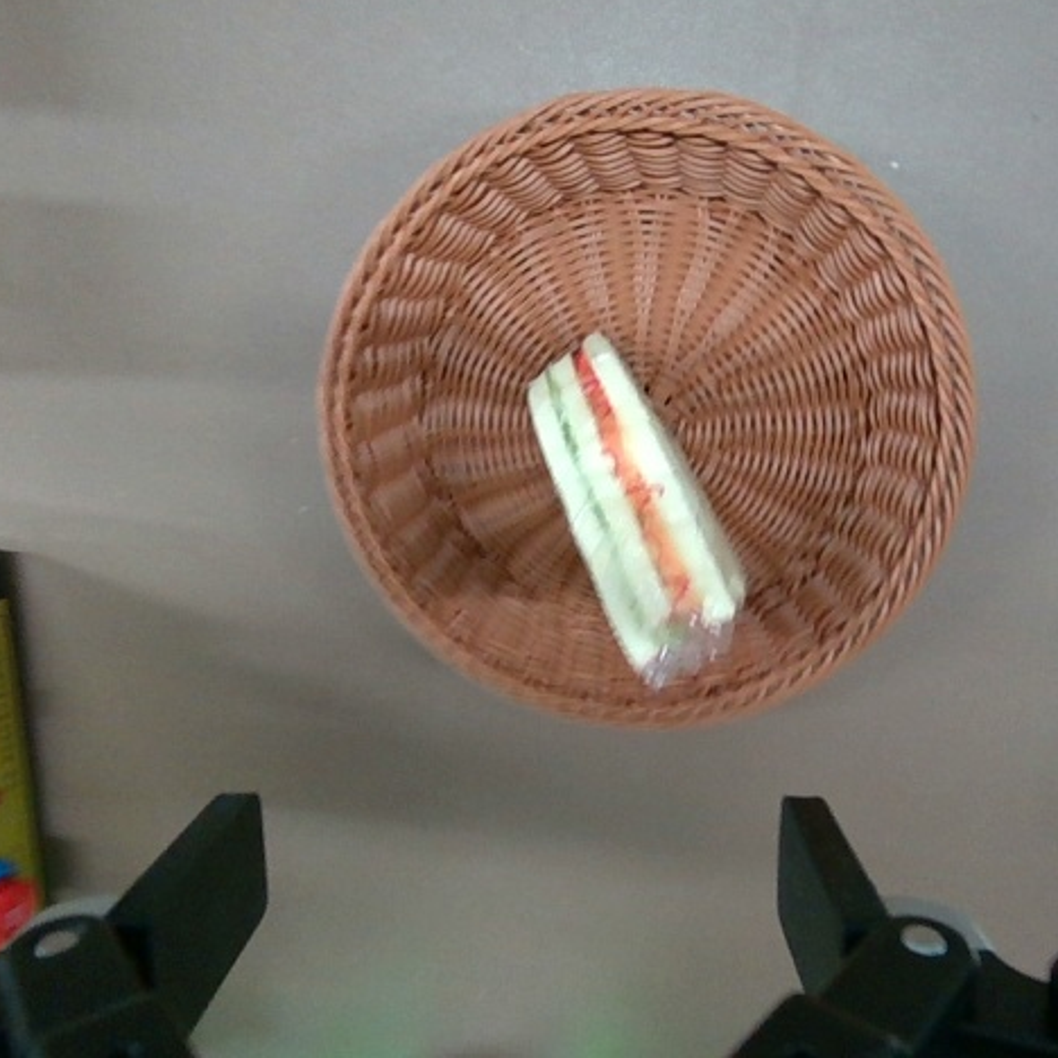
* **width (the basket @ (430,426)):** 28.7 cm
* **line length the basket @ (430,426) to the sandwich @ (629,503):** 13.2 cm
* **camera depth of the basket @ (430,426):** 44.5 cm
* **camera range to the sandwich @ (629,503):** 36.6 cm
